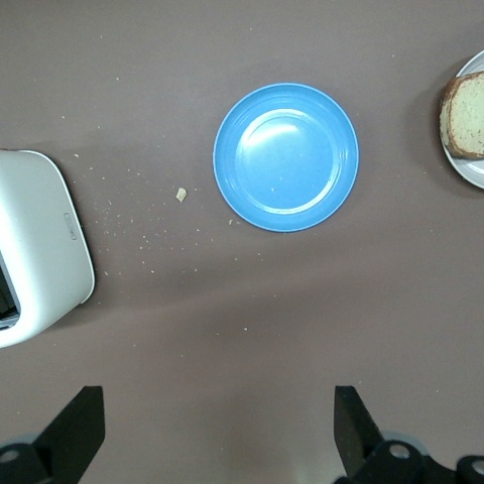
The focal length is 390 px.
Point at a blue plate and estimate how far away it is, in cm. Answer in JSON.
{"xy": [285, 150], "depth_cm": 54.6}
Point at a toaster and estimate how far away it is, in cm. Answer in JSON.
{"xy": [3, 206], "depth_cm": 41.2}
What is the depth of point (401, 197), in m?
0.567
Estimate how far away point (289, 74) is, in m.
0.535
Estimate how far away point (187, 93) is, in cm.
53.9
